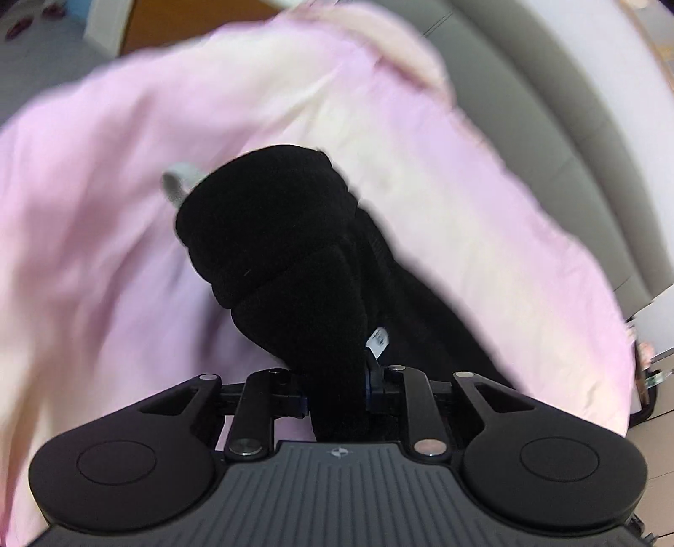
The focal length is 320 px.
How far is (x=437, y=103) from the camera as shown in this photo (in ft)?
2.03

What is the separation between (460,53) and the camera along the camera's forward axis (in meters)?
0.75

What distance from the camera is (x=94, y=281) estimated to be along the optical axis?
15.5cm

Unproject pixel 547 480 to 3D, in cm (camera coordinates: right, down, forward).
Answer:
(4.2, 4.0, 4.3)

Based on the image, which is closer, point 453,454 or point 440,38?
point 453,454

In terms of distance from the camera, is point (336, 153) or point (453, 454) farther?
point (336, 153)

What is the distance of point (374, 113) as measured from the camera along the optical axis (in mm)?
457

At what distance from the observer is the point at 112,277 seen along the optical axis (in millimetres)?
167

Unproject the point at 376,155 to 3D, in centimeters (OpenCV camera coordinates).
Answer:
(5.2, -17.2, 41.2)

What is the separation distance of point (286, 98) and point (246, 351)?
0.28 metres

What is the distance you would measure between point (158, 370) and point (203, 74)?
0.28 m

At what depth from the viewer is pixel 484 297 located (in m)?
0.44

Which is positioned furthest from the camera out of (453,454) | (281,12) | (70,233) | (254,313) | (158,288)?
(281,12)

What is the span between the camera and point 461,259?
0.43 meters

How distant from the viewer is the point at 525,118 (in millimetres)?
808

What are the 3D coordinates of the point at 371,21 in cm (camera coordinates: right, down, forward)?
(7.0, -55.9, 51.2)

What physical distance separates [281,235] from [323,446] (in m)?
0.06

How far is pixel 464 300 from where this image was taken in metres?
0.40

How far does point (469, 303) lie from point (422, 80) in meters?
0.52

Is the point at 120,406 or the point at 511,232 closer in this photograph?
the point at 120,406

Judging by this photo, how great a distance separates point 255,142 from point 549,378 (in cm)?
63.3

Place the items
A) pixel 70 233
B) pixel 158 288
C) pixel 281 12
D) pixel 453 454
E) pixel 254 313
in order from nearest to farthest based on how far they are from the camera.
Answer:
pixel 453 454 → pixel 254 313 → pixel 70 233 → pixel 158 288 → pixel 281 12

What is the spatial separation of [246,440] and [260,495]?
1.9 cm
